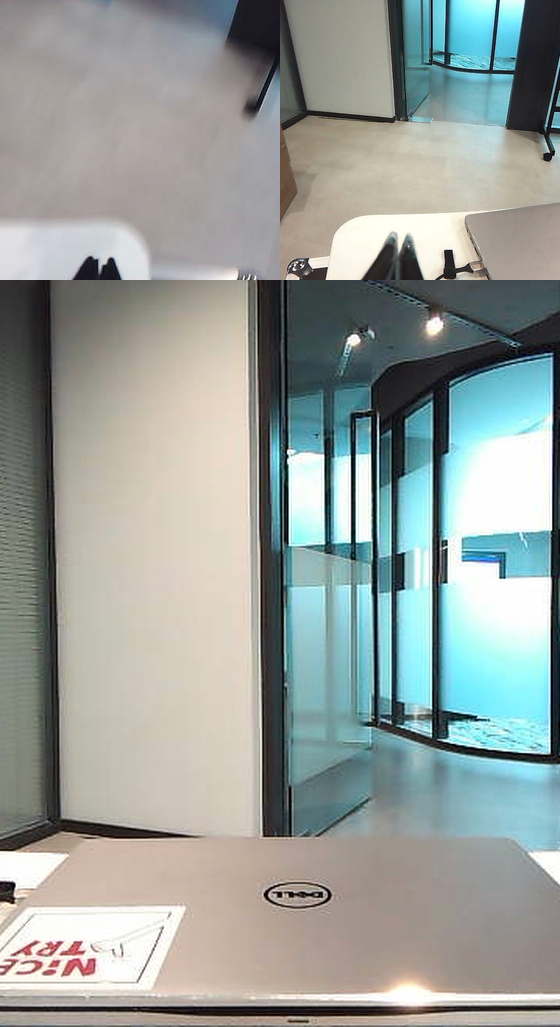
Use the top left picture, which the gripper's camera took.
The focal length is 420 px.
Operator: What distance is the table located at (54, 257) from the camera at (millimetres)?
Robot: The camera is 443 millimetres from the table located at (54, 257).
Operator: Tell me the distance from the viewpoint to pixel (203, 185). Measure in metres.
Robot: Roughly 1.456 metres from the viewpoint.
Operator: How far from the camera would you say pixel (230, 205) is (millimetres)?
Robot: About 1411 millimetres from the camera.
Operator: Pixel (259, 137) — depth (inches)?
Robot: Looks like 66.2 inches.
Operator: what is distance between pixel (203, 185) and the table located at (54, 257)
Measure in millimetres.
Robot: I get 1060 millimetres.
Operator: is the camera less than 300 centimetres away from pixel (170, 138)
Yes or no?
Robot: Yes
